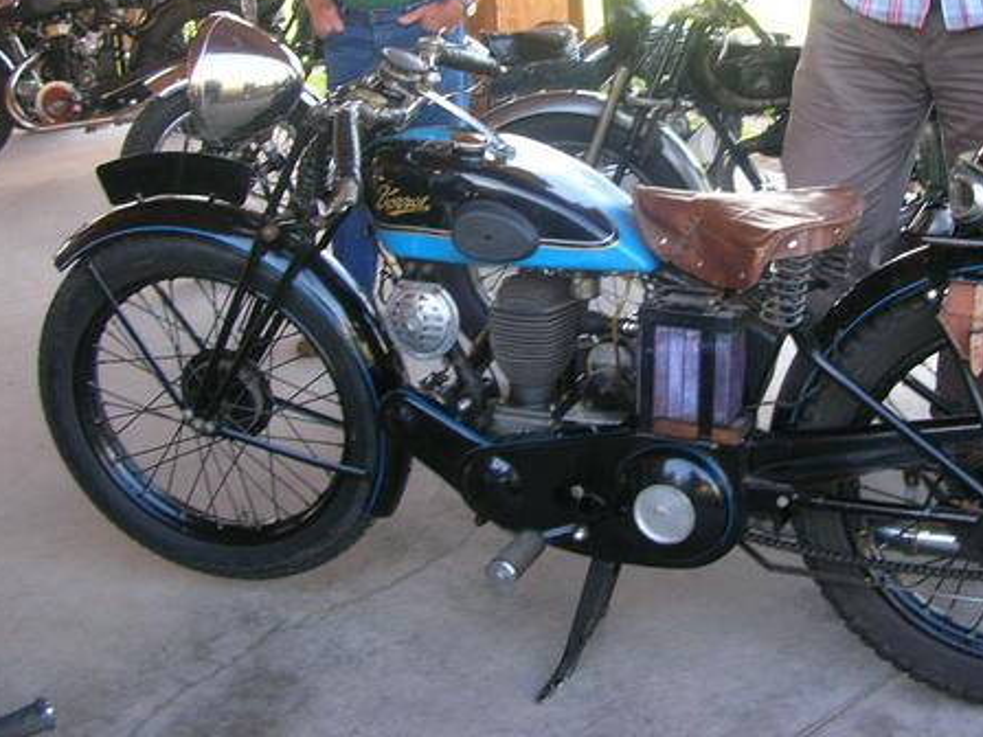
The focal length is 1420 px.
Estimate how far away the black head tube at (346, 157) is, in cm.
228.5
